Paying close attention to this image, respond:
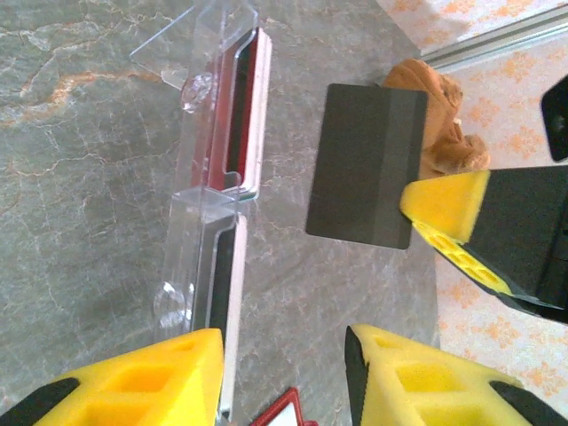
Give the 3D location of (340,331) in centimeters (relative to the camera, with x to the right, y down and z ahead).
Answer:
(7.0, 13.5, 40.0)

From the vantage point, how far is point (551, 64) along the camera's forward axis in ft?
2.035

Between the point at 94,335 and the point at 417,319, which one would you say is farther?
the point at 417,319

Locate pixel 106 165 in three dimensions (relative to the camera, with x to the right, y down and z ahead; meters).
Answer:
(-0.106, -0.029, 0.211)

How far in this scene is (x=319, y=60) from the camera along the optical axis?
16.00 inches

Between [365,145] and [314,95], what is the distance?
233mm

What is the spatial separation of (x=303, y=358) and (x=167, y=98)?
266 mm

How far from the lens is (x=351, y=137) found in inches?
7.24

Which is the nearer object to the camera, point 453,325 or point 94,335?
point 94,335

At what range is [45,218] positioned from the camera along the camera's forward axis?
7.28 inches

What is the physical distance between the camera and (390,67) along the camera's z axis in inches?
22.56

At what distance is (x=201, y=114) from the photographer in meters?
0.167

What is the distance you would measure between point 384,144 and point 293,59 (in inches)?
9.07

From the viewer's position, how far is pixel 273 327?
316 mm

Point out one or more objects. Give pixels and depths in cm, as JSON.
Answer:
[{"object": "dark card", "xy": [365, 177], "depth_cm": 17.9}]

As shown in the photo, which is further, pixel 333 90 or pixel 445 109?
pixel 445 109

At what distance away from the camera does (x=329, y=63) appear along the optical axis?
424mm

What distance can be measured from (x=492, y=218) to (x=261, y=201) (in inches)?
7.87
